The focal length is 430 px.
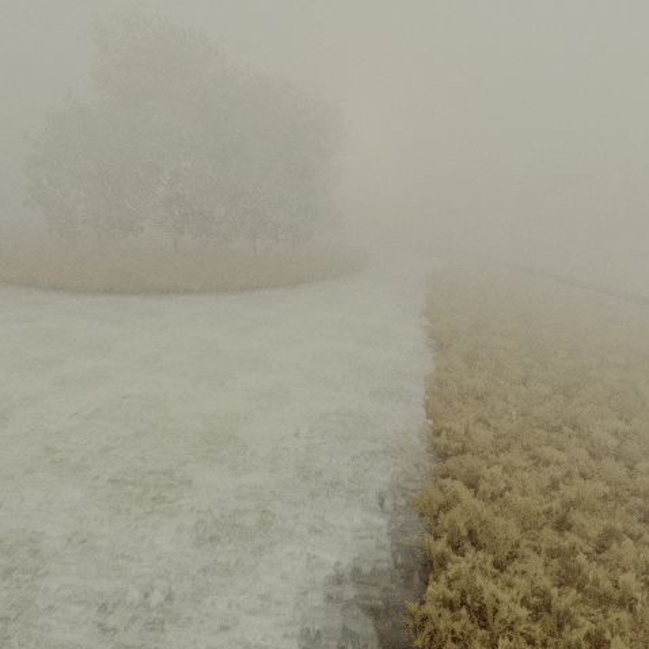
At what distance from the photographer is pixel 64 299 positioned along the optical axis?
19.6 meters

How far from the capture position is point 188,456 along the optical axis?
29.0ft

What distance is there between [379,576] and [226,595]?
2125 mm

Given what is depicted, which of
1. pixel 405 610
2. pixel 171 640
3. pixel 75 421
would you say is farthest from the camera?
pixel 75 421

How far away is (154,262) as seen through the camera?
30.7 m

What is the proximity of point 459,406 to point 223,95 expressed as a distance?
1105 inches

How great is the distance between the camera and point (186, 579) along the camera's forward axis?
231 inches

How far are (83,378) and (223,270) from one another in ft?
54.5

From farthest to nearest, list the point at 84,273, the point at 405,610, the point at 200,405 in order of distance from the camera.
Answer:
the point at 84,273, the point at 200,405, the point at 405,610

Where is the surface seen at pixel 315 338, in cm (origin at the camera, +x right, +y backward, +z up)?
(-41, -1787, -61)

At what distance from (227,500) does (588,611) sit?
5.55 meters

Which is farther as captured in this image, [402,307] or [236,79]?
[236,79]

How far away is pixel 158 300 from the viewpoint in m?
21.0

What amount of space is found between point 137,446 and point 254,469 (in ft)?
8.70

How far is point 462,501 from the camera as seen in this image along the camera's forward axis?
6966 mm

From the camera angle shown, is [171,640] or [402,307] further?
[402,307]

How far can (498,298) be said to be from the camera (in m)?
28.0

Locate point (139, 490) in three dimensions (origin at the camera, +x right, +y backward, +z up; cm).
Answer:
(-338, -765, -303)

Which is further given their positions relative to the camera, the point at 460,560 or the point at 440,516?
the point at 440,516

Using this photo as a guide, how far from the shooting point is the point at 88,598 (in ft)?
17.8

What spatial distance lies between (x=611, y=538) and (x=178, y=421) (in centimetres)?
877
